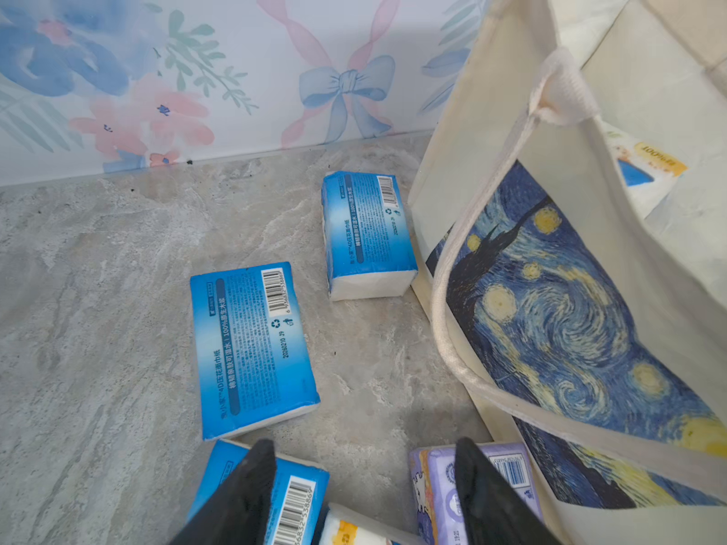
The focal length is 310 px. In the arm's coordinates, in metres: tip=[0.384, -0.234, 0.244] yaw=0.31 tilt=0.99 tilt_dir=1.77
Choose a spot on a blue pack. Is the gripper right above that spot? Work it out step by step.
Blue pack: pixel (301, 479)
Going straight down, the gripper lands at: (325, 457)
Gap right in the picture ≈ -0.020 m
Gap up in the picture ≈ -0.014 m
Picture right, in the arm's axes = (cos(yaw), sin(yaw)) = (cos(0.31), sin(0.31)) = (0.952, 0.305)
Picture up, in the arm's axes = (-sin(yaw), cos(yaw)) = (-0.305, 0.952)
Move = gap right · picture right + gap up · picture up = -0.020 · (0.952, 0.305) + (-0.014) · (-0.305, 0.952) = (-0.015, -0.019) m
Target = tip + move = (0.384, -0.234) + (-0.015, -0.019) = (0.369, -0.253) m
Length of the move = √((-0.015)² + (-0.019)²) = 0.024 m
Lined up (within 0.02 m)? 0.024 ≥ 0.02, so no
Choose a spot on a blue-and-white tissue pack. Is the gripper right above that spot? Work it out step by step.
Blue-and-white tissue pack: pixel (370, 258)
Going straight down, the gripper lands at: (325, 457)
Gap right in the picture ≈ 0.032 m
Gap up in the picture ≈ 0.167 m
Picture right, in the arm's axes = (cos(yaw), sin(yaw)) = (cos(0.31), sin(0.31)) = (0.952, 0.305)
Picture up, in the arm's axes = (-sin(yaw), cos(yaw)) = (-0.305, 0.952)
Move = gap right · picture right + gap up · picture up = 0.032 · (0.952, 0.305) + 0.167 · (-0.305, 0.952) = (-0.020, 0.169) m
Target = tip + move = (0.384, -0.234) + (-0.020, 0.169) = (0.364, -0.065) m
Length of the move = √((-0.020)² + 0.169²) = 0.170 m
Lined up (within 0.02 m)? 0.170 ≥ 0.02, so no
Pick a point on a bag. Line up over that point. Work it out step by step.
Bag: pixel (586, 337)
Going straight down, the gripper lands at: (325, 457)
Gap right in the picture ≈ 0.166 m
Gap up in the picture ≈ 0.066 m
Picture right, in the arm's axes = (cos(yaw), sin(yaw)) = (cos(0.31), sin(0.31)) = (0.952, 0.305)
Picture up, in the arm's axes = (-sin(yaw), cos(yaw)) = (-0.305, 0.952)
Move = gap right · picture right + gap up · picture up = 0.166 · (0.952, 0.305) + 0.066 · (-0.305, 0.952) = (0.138, 0.113) m
Target = tip + move = (0.384, -0.234) + (0.138, 0.113) = (0.522, -0.121) m
Length of the move = √(0.138² + 0.113²) = 0.178 m
Already lined up (within 0.02 m)? 0.178 ≥ 0.02, so no
